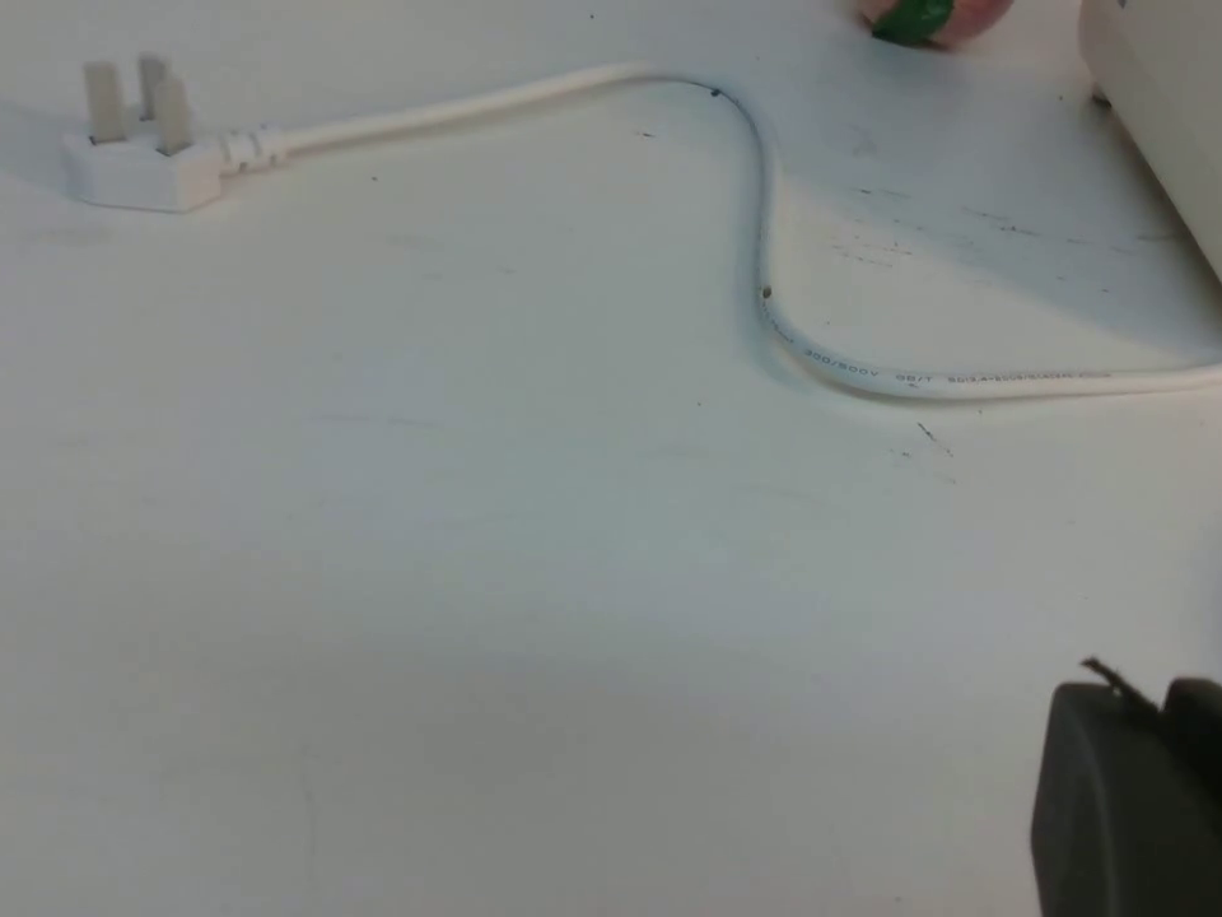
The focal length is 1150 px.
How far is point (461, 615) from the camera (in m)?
0.232
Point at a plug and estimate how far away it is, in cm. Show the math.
Location: (143, 167)
Edges: (168, 210), (179, 79)
Size in the image = √((179 − 168)² + (210 − 79)²) = 131 px
Actual size ≈ 3.4 cm
Depth = focal length × actual size / size in the image = 1150 × 3.4 / 131 = 29.8 cm
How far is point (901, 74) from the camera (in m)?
0.471
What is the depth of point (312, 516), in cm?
24.2
